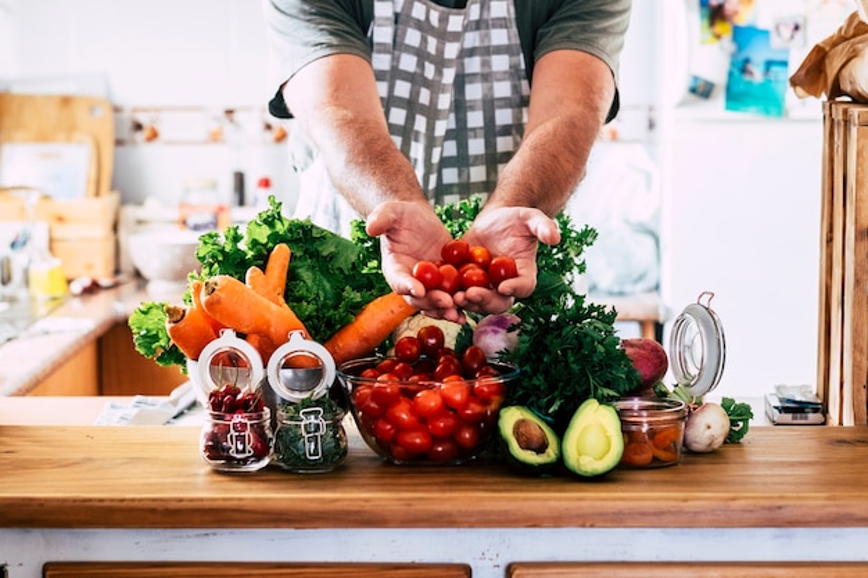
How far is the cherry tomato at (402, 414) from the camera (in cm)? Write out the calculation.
Opposite edges: (394, 402), (414, 429)
True span ≈ 3.7 cm
Span in the image = √((414 − 394)² + (429 − 402)²) = 34 px
Focal length ≈ 1220 px
Depth = focal length × true span ÷ span in the image = 1220 × 3.7 ÷ 34 = 132.8 cm
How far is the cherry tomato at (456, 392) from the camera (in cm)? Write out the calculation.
Opposite edges: (455, 377), (455, 410)
True span ≈ 3.6 cm
Span in the image = 410 − 377 = 33 px
Depth = focal length × true span ÷ span in the image = 1220 × 3.6 ÷ 33 = 133.1 cm
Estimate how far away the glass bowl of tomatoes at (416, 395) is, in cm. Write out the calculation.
Opposite edges: (339, 373), (512, 373)
True span ≈ 19.7 cm
Span in the image = 512 − 339 = 173 px
Depth = focal length × true span ÷ span in the image = 1220 × 19.7 ÷ 173 = 138.9 cm
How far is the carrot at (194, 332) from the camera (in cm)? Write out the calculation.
Opposite edges: (167, 305), (205, 347)
True span ≈ 6.8 cm
Span in the image = √((205 − 167)² + (347 − 305)²) = 57 px
Depth = focal length × true span ÷ span in the image = 1220 × 6.8 ÷ 57 = 145.5 cm
